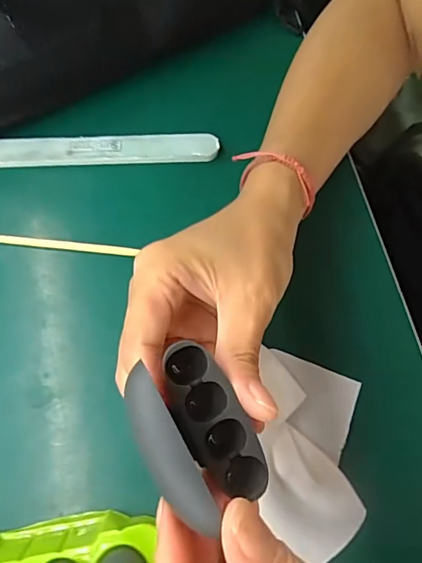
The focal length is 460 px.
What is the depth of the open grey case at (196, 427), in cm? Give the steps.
Edges: (132, 367), (219, 534)
Real span ≈ 7.0 cm
Span in the image = √((219 - 132)² + (534 - 367)²) = 188 px
Distance from the camera = focal length · real span / span in the image = 460 · 7.0 / 188 = 17.1 cm
